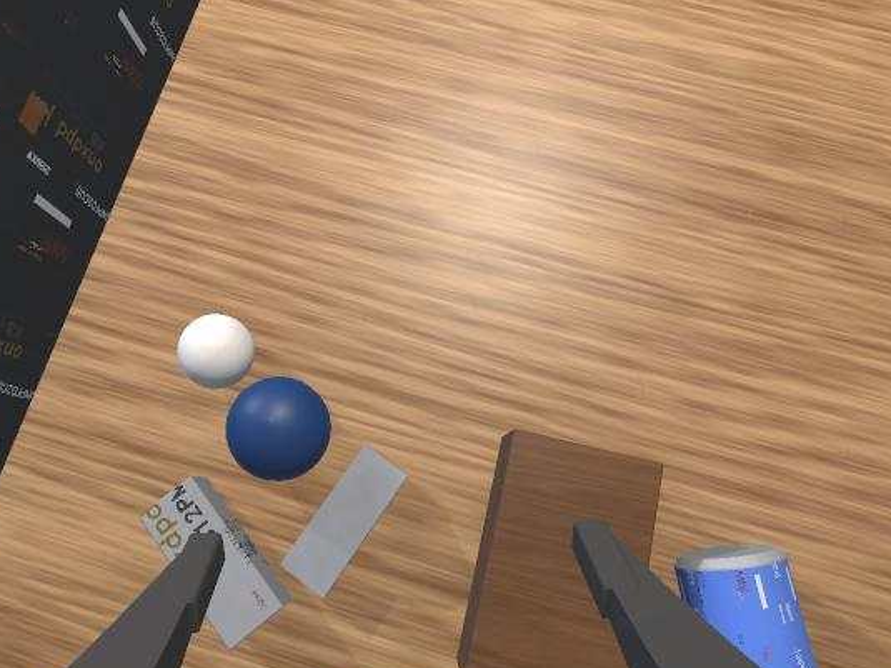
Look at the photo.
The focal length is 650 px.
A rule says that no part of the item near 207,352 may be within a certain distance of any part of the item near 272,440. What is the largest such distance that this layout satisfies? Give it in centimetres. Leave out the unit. 1.0
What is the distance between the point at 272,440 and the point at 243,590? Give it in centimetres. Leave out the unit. 8.2
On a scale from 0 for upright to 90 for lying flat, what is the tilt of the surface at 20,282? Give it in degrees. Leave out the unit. 0
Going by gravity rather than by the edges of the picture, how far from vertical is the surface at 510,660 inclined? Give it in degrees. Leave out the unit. 90
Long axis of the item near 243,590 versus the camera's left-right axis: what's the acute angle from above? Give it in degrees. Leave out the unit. 50
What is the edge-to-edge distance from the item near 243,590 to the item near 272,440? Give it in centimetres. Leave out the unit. 2.4
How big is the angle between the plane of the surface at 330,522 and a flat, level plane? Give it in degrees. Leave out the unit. 0
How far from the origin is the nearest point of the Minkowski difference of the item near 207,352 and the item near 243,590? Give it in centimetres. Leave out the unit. 4.9
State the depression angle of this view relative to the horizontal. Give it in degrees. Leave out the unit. 76
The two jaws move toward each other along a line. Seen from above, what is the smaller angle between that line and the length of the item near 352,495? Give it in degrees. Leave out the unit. 53
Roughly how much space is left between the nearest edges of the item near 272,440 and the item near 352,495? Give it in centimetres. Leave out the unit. 1.6
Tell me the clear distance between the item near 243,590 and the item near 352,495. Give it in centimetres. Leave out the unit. 0.8
